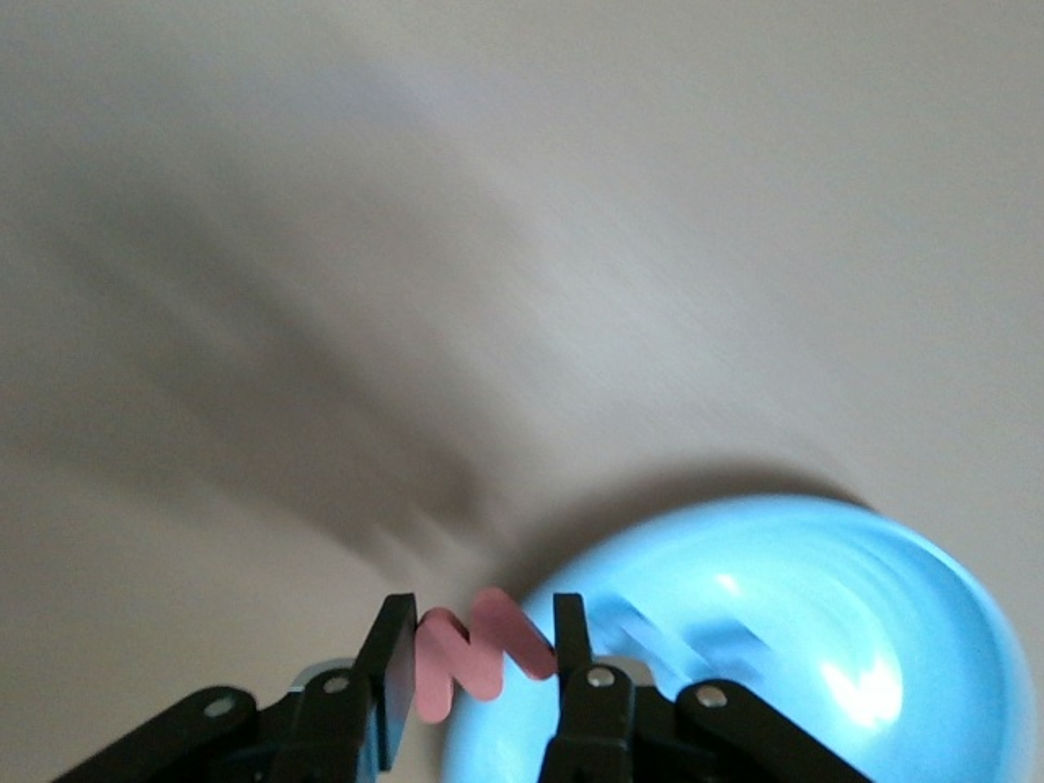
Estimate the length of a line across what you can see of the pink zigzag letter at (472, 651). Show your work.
Actual size: about 2.1 cm
Edge pixels: (459, 618), (492, 698)
Size in pixels = sqrt((492 - 459)^2 + (698 - 618)^2) = 87 px
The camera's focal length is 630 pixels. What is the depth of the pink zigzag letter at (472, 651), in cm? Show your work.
Distance = focal length * actual size / size in pixels = 630 * 2.1 / 87 = 15.2 cm
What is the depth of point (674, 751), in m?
0.10
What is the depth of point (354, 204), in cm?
17.9
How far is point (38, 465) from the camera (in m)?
0.18
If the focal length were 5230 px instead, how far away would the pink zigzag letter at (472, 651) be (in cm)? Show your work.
Distance = focal length * actual size / size in pixels = 5230 * 2.1 / 87 = 126.2 cm
